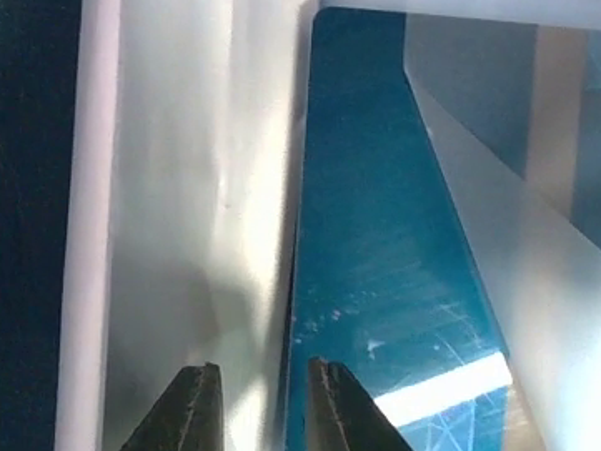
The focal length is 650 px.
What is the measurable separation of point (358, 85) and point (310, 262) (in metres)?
0.03

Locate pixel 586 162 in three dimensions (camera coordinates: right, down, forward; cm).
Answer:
(4.8, -1.1, 11.1)

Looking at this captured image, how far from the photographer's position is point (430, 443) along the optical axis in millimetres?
113

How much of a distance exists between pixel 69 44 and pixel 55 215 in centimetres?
2.8

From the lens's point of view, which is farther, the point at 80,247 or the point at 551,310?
the point at 551,310

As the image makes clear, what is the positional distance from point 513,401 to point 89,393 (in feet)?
0.23

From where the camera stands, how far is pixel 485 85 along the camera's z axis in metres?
0.10

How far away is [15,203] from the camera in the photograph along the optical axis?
4.05 inches

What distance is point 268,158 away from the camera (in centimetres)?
10.2

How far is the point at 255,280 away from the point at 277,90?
0.03 meters

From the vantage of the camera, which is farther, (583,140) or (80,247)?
(583,140)

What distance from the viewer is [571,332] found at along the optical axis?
114mm

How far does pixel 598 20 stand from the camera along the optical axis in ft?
0.35

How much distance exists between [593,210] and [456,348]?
0.03m

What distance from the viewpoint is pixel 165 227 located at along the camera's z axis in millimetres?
98

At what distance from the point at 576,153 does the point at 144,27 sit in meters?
0.07

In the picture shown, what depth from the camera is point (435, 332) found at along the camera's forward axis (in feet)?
0.36

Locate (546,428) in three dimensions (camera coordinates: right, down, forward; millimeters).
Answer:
(42, 34, 116)

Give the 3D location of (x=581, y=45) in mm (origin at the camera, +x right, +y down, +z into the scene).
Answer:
(46, -30, 108)

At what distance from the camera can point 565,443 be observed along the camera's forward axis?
0.12 metres

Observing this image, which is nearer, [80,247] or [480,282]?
[80,247]
